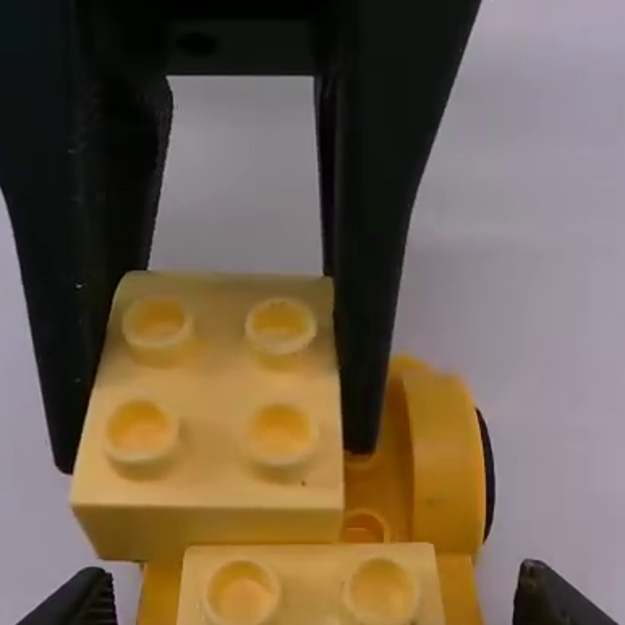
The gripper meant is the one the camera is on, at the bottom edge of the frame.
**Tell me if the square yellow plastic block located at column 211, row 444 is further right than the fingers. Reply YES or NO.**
NO

